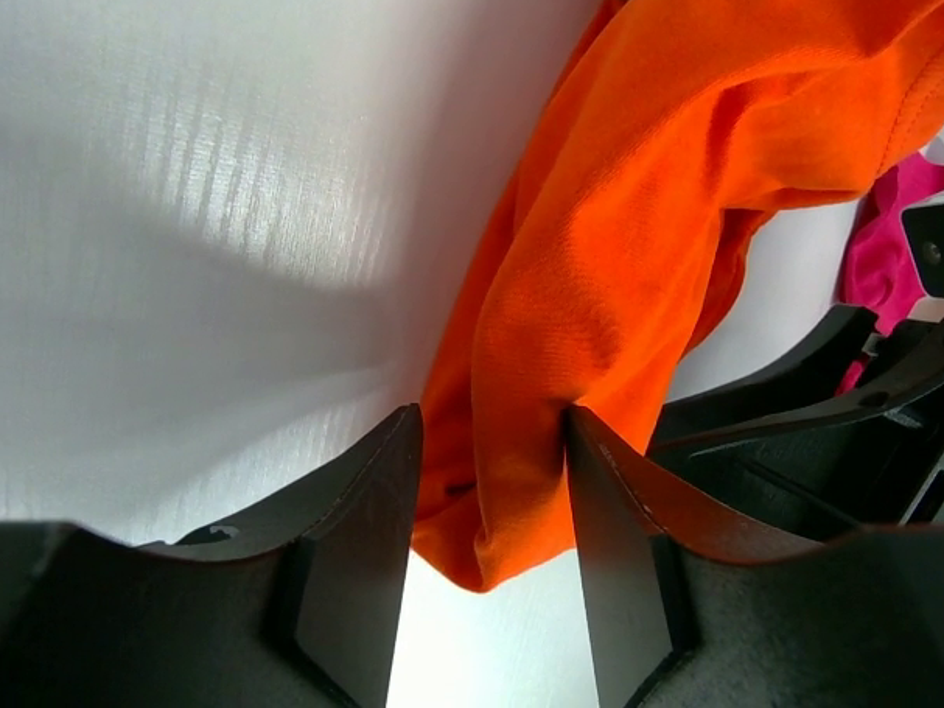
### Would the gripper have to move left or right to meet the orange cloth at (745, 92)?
Going by the photo, right.

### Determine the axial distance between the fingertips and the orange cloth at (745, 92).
About 5.5 centimeters along the axis.

